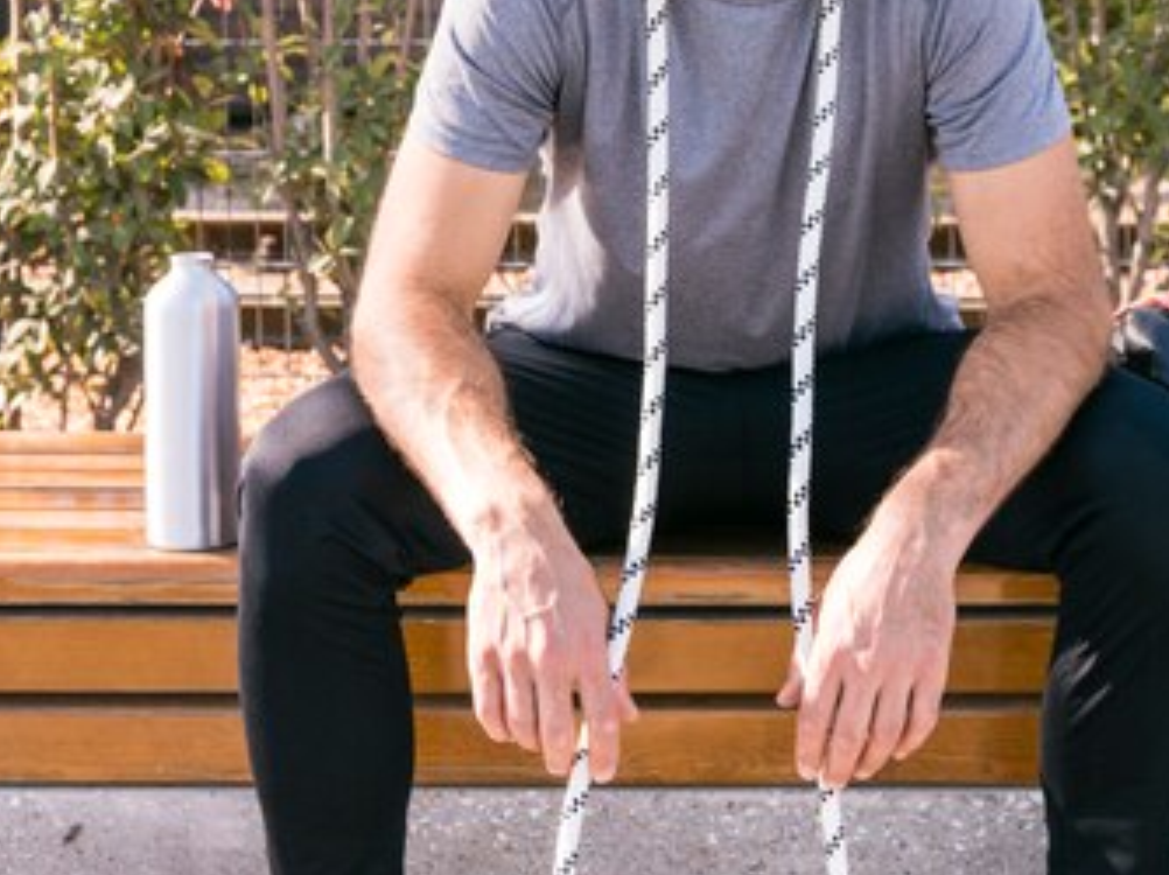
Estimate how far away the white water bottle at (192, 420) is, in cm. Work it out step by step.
Endpoints: (194, 251), (194, 552)
Actual size ≈ 30.5 cm
Size in pixels = 552 - 251 = 301 px
Focal length ≈ 2770 px
Depth = focal length × actual size / size in pixels = 2770 × 30.5 / 301 = 280.7 cm
